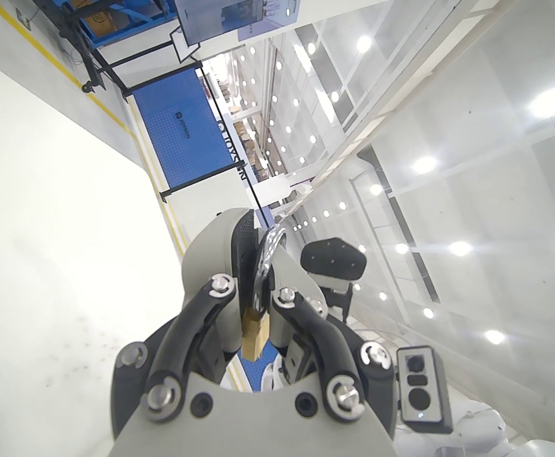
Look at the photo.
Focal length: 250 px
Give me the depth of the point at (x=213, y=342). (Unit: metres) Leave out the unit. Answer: 0.10
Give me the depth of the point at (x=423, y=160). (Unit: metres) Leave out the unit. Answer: 4.52
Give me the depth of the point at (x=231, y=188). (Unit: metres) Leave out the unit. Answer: 2.46
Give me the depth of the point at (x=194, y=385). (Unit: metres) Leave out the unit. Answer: 0.08
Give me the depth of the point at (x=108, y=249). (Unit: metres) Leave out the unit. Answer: 0.39
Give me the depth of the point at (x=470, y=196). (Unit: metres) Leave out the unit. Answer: 3.94
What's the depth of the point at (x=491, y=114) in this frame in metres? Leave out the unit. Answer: 3.21
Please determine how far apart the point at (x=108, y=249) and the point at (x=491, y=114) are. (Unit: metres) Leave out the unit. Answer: 4.41
